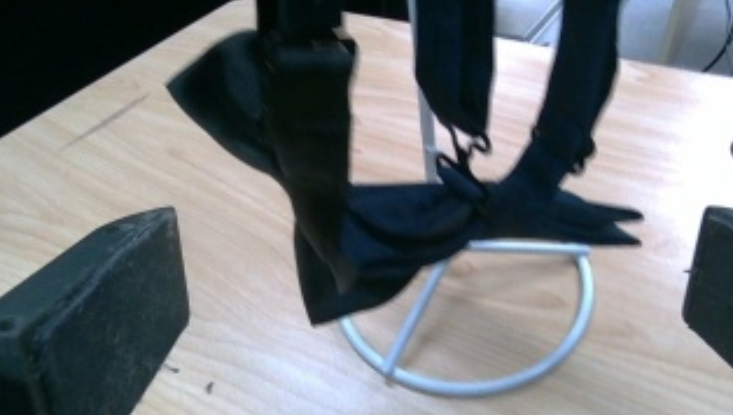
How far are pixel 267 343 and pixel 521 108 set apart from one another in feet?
0.802

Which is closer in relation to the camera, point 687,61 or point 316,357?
point 316,357

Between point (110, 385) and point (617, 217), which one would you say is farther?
point (617, 217)

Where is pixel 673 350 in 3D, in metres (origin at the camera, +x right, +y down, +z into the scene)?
(0.141, 0.066, 0.226)

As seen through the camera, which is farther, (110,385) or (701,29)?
(701,29)

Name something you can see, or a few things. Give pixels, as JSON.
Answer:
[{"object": "bow tie", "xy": [414, 224]}, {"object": "base ring", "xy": [554, 357]}]

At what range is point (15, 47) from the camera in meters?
0.860

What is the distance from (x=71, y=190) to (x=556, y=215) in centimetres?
35.7

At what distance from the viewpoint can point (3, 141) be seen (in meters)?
0.448

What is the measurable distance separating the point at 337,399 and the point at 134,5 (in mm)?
1046

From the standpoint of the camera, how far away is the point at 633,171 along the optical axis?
0.309 metres

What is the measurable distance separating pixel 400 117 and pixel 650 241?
0.193 metres

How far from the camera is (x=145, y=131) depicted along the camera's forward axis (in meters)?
0.424

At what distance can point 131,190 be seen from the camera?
1.219 feet

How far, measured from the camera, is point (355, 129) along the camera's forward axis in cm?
38.3

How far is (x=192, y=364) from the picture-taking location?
26.2 centimetres

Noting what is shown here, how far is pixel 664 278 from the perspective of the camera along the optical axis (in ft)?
0.830

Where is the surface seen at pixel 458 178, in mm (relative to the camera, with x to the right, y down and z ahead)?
(28, -9, 154)
